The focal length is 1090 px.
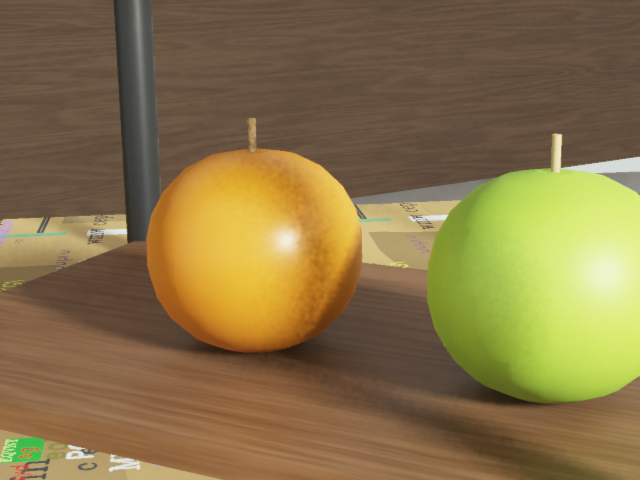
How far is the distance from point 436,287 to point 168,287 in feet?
0.27

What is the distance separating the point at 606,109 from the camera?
17.167ft

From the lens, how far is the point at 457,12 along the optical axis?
464.0 cm

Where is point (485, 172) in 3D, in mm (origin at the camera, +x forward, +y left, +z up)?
(4905, -747, 305)

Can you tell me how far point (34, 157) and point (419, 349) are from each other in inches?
142.08

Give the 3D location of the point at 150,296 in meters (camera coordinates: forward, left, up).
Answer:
(0.406, 0.063, -0.021)

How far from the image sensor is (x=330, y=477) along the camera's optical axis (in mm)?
263

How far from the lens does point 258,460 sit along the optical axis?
0.27 meters

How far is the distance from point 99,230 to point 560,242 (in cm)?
32.3

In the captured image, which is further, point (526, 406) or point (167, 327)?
point (167, 327)

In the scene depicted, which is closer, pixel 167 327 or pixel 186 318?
pixel 186 318

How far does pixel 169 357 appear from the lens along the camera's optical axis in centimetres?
34.2

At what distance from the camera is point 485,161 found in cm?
489.2

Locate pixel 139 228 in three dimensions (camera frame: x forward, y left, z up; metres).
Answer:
(0.486, 0.081, 0.005)

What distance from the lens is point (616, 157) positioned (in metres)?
5.34

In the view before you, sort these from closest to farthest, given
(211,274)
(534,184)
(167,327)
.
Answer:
1. (534,184)
2. (211,274)
3. (167,327)

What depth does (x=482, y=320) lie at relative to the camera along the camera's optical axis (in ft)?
0.92

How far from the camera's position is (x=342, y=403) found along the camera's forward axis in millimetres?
304

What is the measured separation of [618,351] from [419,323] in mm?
105

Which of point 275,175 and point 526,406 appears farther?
point 275,175

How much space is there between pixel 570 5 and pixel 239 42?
1.72m

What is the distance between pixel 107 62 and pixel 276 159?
365.9 centimetres

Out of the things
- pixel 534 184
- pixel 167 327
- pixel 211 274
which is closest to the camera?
pixel 534 184
